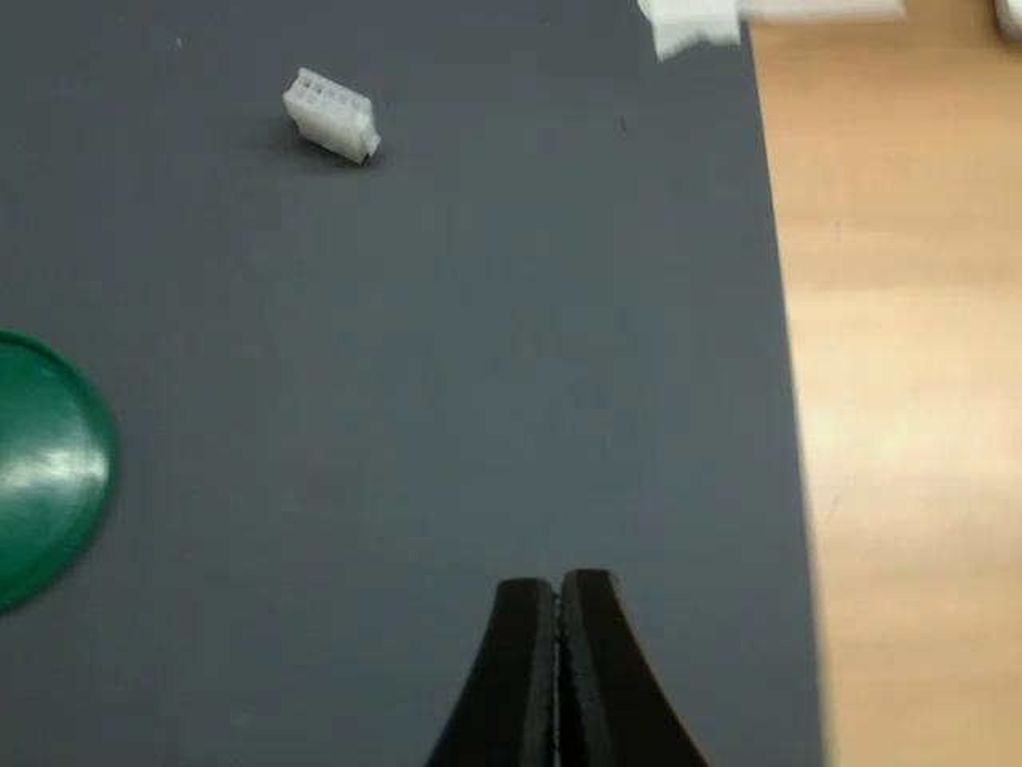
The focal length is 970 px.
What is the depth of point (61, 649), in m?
0.279
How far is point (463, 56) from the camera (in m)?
0.339
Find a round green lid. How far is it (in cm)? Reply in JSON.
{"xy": [42, 468], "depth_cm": 28.3}
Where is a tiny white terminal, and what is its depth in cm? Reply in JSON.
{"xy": [332, 119], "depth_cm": 30.5}
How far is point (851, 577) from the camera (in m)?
0.293
